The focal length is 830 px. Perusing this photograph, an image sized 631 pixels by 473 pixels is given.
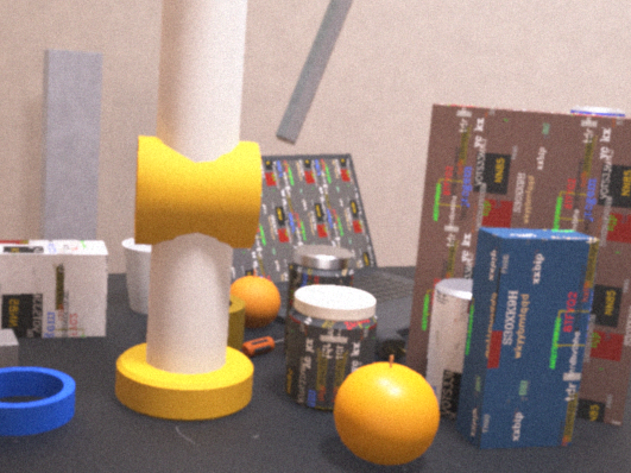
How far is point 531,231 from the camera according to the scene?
2.411 feet

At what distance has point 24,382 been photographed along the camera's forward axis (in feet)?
2.442

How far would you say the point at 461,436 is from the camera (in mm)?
751

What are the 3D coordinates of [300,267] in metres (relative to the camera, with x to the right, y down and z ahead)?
(-0.017, 0.033, 0.883)

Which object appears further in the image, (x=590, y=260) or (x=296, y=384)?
(x=296, y=384)

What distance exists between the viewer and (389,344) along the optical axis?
935mm

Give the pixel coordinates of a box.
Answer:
(33, 288)

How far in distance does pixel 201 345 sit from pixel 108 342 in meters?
0.213

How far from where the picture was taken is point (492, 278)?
2.320 ft

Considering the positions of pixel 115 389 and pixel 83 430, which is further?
pixel 115 389

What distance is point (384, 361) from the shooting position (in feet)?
3.057

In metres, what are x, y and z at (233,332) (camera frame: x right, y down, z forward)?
(-0.090, 0.104, 0.907)

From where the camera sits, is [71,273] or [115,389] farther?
[71,273]

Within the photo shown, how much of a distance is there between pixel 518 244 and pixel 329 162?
2.077 ft

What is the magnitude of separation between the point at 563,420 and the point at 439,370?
11.5cm

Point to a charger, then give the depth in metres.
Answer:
[389,344], 0.935 metres

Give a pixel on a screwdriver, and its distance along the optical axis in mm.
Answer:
(259, 347), 903 mm

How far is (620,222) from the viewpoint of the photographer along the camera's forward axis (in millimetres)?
781

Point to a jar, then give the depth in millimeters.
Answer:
[327, 342], 758 millimeters

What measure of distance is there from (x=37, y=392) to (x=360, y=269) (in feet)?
2.115

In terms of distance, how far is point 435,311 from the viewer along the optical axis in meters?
0.786
